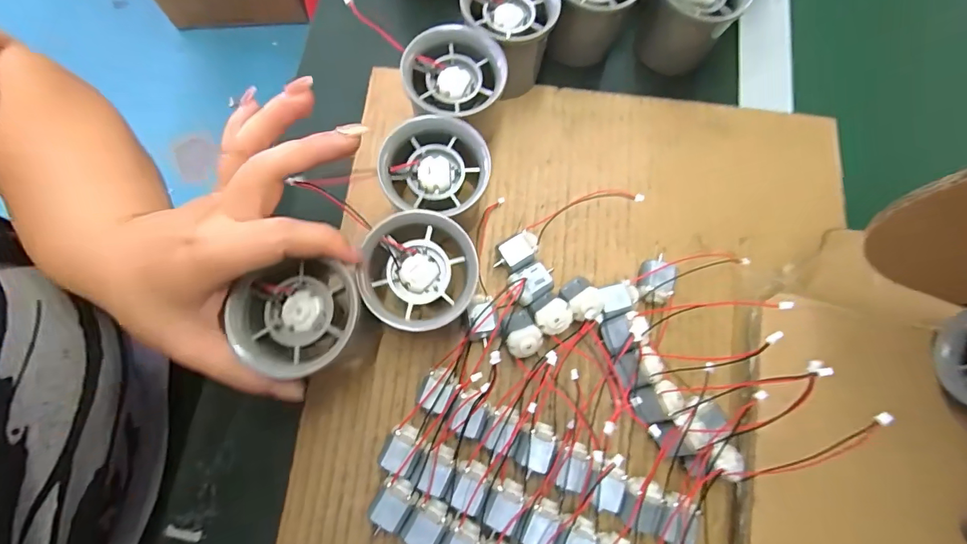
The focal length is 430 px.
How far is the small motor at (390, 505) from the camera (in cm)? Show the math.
Edges: (406, 480), (378, 529)
Actual span ~ 2.9 cm
Span in pixels = sqrt((406 - 378)**2 + (529 - 480)**2) = 56 px
Depth = focal length * actual span / span in pixels = 430 * 2.9 / 56 = 22.3 cm
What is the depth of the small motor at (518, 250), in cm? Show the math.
Edges: (493, 265), (538, 241)
Actual span ~ 3.0 cm
Span in pixels = sqrt((538 - 493)**2 + (265 - 241)**2) = 51 px
Depth = focal length * actual span / span in pixels = 430 * 3.0 / 51 = 25.3 cm
